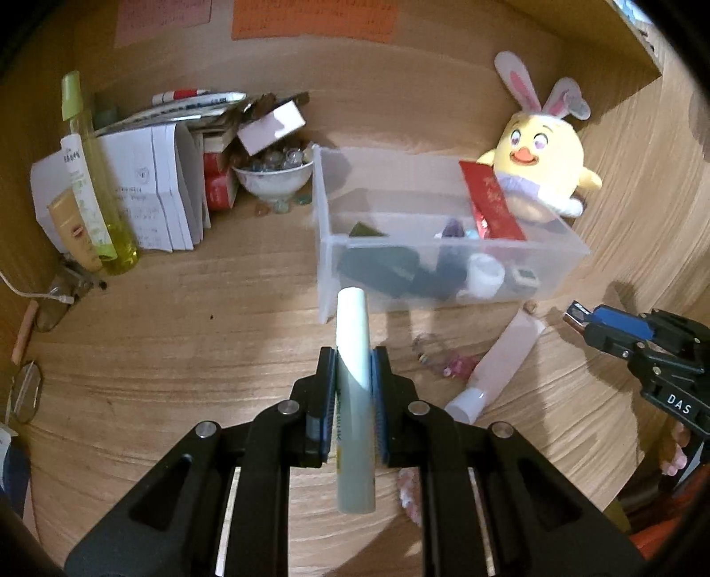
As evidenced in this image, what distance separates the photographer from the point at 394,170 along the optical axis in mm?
280

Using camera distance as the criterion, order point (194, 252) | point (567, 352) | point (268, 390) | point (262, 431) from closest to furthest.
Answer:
point (262, 431) → point (268, 390) → point (567, 352) → point (194, 252)

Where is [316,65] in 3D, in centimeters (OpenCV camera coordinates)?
(-4.9, -28.4, 26.1)

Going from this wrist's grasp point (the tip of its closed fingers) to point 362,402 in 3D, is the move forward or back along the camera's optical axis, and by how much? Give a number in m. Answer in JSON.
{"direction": "back", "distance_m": 0.030}

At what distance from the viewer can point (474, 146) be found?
0.389 meters

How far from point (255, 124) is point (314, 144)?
80 mm

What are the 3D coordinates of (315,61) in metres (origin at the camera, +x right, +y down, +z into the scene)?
(-0.050, -0.289, 0.257)

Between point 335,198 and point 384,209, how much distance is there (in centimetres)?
6.2

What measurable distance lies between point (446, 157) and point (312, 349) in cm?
38.0

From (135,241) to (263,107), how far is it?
0.200 m

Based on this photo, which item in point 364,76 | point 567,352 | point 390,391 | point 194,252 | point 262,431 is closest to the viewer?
point 262,431

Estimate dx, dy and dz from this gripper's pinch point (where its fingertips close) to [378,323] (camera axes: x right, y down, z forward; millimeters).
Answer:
(19, -7, 77)

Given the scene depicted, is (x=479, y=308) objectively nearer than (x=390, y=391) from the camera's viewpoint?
No

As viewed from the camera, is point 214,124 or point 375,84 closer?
point 214,124

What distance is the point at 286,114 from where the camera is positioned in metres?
0.249

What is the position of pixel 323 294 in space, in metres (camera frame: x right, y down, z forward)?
(-0.021, 0.005, 0.183)

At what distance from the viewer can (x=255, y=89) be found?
267mm

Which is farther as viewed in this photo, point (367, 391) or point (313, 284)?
point (313, 284)

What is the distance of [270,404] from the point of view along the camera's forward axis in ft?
0.506

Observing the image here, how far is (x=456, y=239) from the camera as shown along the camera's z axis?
16.5 centimetres

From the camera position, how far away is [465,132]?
0.367 meters

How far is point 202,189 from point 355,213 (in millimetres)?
177

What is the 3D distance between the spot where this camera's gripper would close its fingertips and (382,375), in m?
0.037

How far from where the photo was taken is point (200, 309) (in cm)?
19.7

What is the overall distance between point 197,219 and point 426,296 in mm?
234

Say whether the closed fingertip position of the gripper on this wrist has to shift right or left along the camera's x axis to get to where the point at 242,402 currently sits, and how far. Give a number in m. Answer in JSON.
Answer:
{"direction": "left", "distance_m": 0.072}

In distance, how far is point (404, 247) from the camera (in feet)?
0.520
